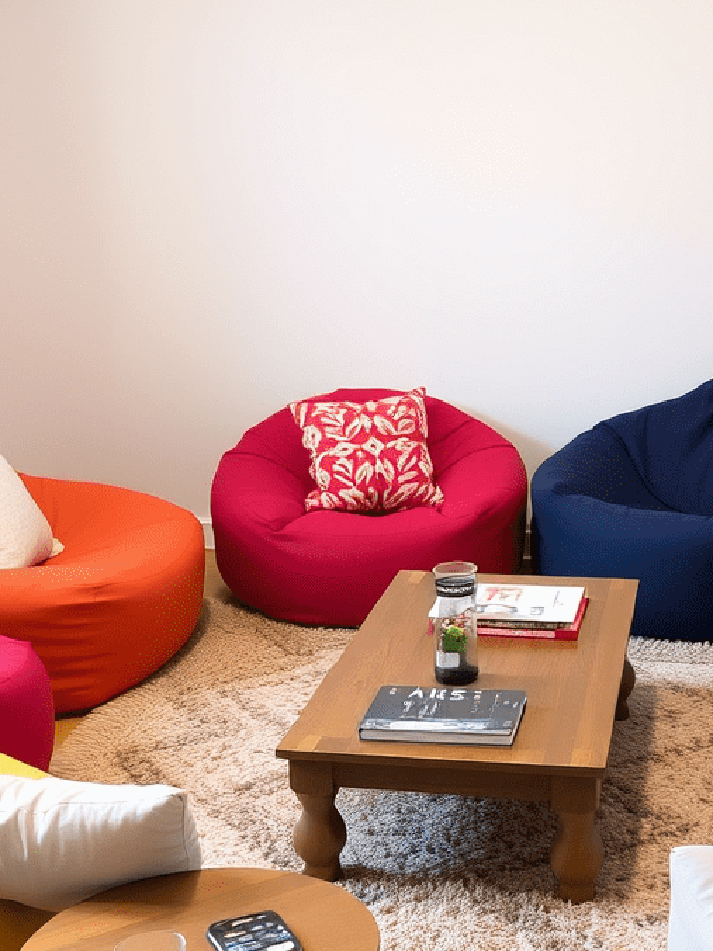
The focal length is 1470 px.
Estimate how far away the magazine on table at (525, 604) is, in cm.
362.1
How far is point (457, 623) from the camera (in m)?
3.24
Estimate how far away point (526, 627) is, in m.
3.56
